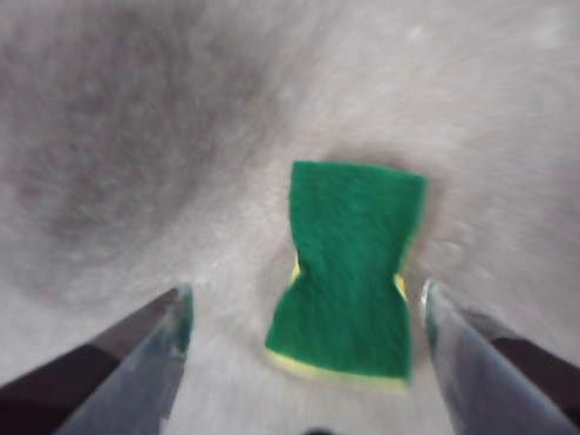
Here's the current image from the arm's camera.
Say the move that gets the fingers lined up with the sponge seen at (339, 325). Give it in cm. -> Shift 1.3 centimeters right and 7.1 centimeters down.
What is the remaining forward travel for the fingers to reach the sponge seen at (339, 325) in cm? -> Looks like 8.8 centimeters.
